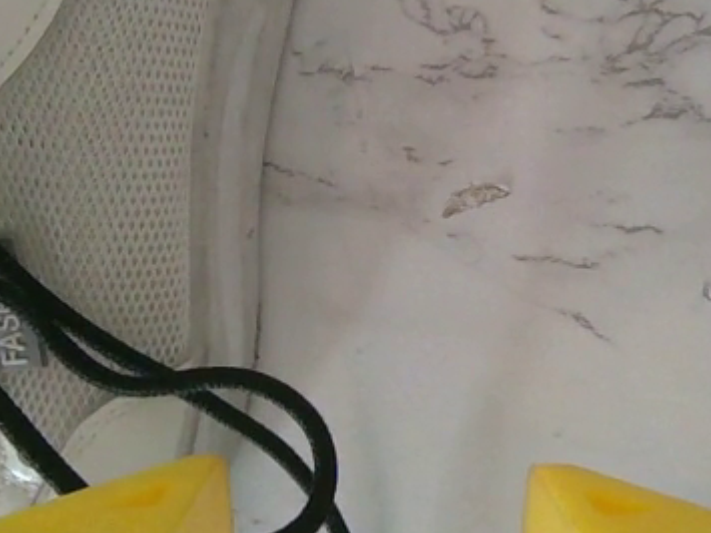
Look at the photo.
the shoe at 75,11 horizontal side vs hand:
Left
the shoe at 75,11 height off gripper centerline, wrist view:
Up by 0.044 metres
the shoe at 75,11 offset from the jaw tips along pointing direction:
0.067 metres
